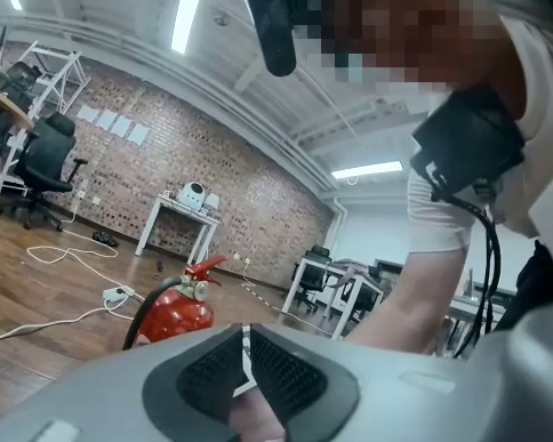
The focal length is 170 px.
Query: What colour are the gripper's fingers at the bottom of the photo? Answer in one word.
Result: Black
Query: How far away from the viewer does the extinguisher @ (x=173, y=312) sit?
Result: roughly 0.6 feet
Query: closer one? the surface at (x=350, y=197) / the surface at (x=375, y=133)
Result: the surface at (x=375, y=133)
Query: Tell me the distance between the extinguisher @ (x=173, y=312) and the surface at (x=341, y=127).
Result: roughly 9.7 feet
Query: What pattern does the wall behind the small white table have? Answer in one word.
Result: Brick
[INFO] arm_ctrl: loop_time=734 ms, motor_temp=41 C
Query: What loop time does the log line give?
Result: The loop time is 734 ms.
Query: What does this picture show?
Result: It shows an office-like room with a wooden floor, desks, chairs, a red fire extinguisher and a person leaning in close on the right.
